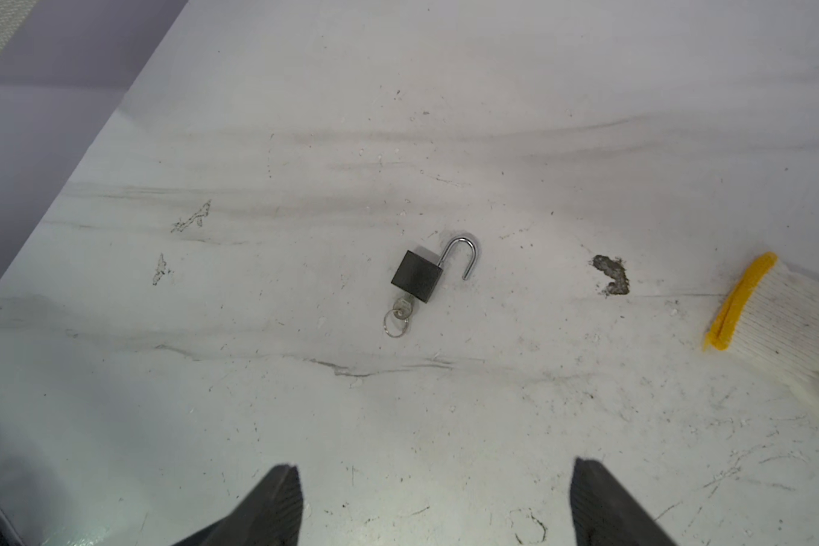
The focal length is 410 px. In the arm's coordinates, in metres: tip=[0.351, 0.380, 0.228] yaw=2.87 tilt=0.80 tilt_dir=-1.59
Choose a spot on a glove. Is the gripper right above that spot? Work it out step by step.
Glove: pixel (799, 333)
Spot straight below the gripper: (500, 417)
Offset right in the picture ≈ 0.185 m
Offset up in the picture ≈ 0.047 m
Picture right, in the arm's axes = (cos(yaw), sin(yaw)) = (cos(2.87), sin(2.87)) = (-0.963, 0.268)
Picture up, in the arm's axes = (-sin(yaw), cos(yaw)) = (-0.268, -0.963)
Move = offset right × picture right + offset up × picture up = 0.185 × (-0.963, 0.268) + 0.047 × (-0.268, -0.963) = (-0.191, 0.004) m
New position = tip + move = (0.351, 0.380) + (-0.191, 0.004) = (0.160, 0.384) m
Length of the move = √((-0.191)² + 0.004²) = 0.191 m
Lined up (within 0.02 m)? 0.191 ≥ 0.02, so no
